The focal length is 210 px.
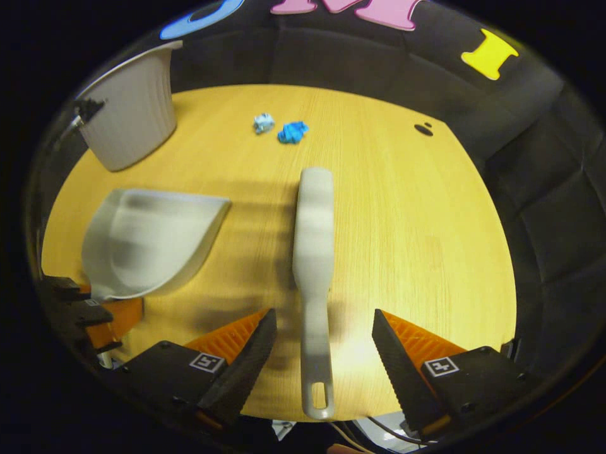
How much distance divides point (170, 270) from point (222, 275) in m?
0.073

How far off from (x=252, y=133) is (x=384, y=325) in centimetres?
36.8

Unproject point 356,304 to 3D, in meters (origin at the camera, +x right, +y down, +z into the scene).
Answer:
(0.057, 0.096, 0.197)

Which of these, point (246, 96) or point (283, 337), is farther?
point (246, 96)

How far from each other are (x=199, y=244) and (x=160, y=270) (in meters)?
0.077

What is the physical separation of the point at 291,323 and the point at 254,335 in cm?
8.9

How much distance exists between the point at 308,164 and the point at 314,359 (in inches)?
10.85

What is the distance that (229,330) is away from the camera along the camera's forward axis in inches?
4.25

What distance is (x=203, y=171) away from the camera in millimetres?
272

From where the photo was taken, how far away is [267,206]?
249mm

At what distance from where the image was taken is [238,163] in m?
0.283

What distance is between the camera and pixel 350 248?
8.99 inches

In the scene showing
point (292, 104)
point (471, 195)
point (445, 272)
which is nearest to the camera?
point (445, 272)

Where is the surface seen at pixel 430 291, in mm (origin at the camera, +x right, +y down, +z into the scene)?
(159, 93, 205)

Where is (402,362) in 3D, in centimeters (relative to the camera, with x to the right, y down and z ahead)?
(4.8, 7.9, 7.0)

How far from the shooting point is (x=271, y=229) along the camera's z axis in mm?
235

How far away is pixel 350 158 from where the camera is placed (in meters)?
0.304

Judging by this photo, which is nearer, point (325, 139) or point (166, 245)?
point (166, 245)

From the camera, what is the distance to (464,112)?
0.383 meters

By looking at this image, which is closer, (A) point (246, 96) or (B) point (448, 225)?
(B) point (448, 225)

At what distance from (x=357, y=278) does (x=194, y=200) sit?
226 mm

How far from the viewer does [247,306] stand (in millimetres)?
190

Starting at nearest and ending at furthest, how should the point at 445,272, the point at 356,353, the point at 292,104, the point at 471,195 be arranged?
the point at 356,353 → the point at 445,272 → the point at 471,195 → the point at 292,104
